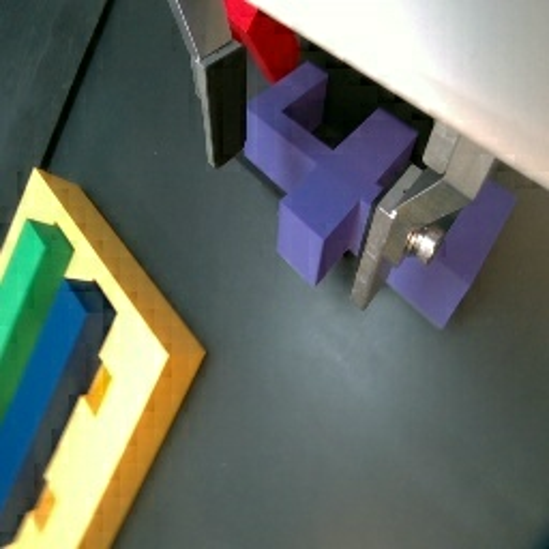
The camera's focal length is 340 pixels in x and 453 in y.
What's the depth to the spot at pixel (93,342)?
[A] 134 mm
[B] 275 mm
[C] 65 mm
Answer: [B]
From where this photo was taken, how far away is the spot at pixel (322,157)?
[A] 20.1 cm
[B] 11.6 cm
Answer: [A]
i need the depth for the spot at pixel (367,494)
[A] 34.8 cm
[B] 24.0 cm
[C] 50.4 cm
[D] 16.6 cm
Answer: [B]
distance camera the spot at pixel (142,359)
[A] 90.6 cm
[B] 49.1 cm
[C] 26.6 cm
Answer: [C]
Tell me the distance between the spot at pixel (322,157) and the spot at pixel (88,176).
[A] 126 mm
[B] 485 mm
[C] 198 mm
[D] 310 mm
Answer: [D]
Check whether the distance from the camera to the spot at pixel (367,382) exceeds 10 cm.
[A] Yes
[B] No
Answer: [A]
